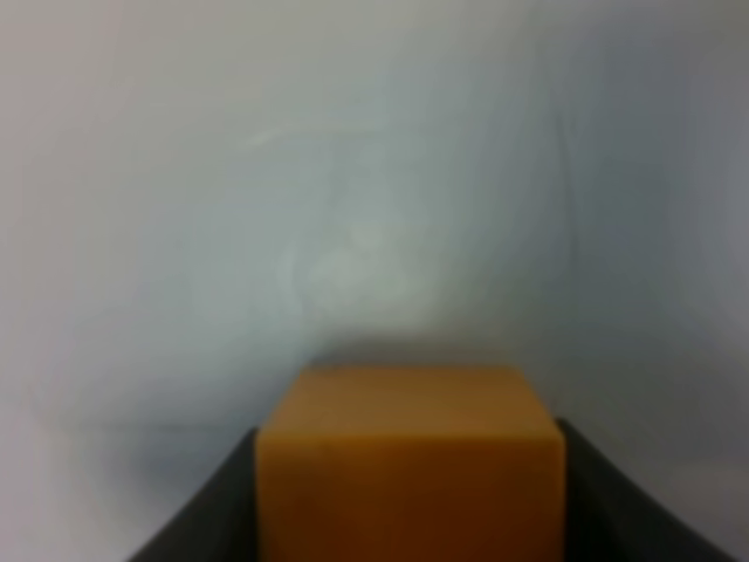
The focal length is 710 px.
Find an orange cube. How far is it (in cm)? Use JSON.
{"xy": [389, 463], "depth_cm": 9.2}
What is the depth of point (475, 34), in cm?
12.5
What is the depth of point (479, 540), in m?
0.09
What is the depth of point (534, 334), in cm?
13.1
